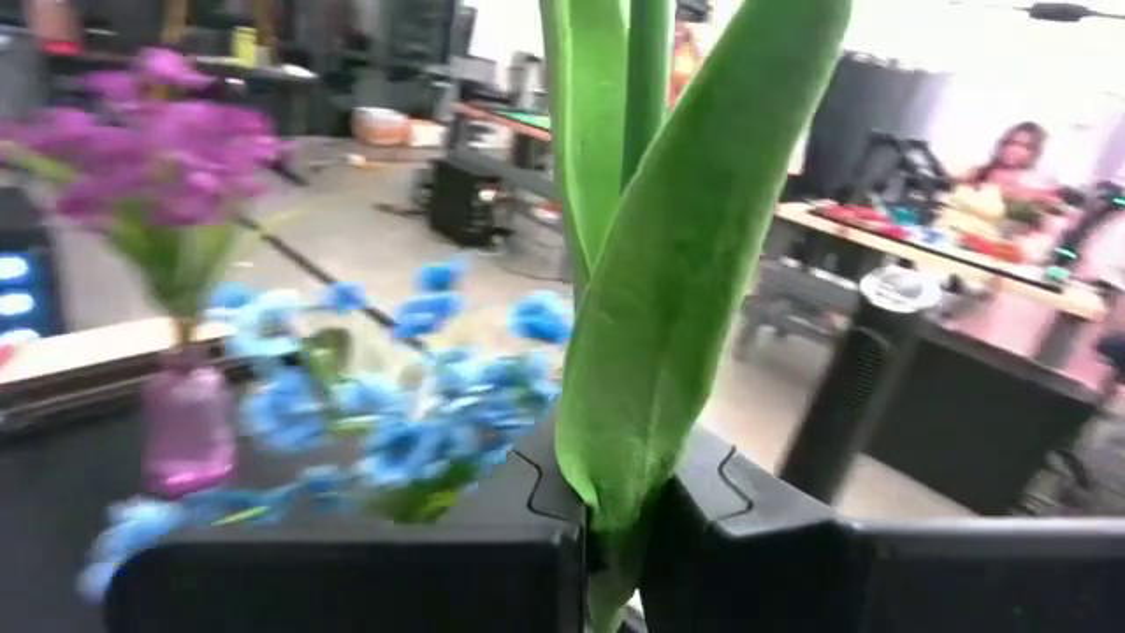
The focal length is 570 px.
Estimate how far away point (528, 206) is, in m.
3.89
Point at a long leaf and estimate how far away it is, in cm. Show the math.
Location: (681, 248)
Endpoints: (596, 267), (730, 317)
Span in the image = √((730 − 596)² + (317 − 267)²) = 143 px
Physical span ≈ 1.7 cm
Distance = focal length × physical span ÷ span in the image = 570 × 1.7 ÷ 143 = 6.8 cm
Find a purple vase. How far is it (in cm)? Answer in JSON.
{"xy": [185, 394], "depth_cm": 47.4}
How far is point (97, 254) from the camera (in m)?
2.63
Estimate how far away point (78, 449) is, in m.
0.52
